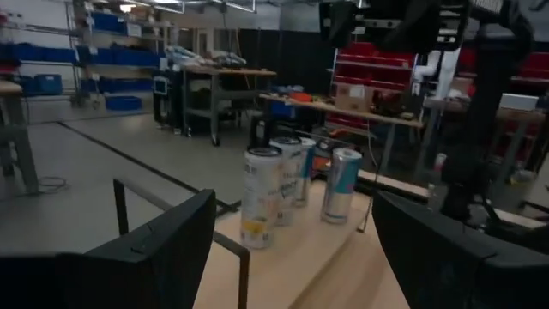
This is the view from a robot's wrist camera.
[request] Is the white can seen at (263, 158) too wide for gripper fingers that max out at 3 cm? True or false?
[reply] true
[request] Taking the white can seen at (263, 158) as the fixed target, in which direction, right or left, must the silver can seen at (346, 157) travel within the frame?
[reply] left
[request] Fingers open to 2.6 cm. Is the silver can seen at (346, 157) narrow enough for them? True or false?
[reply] false
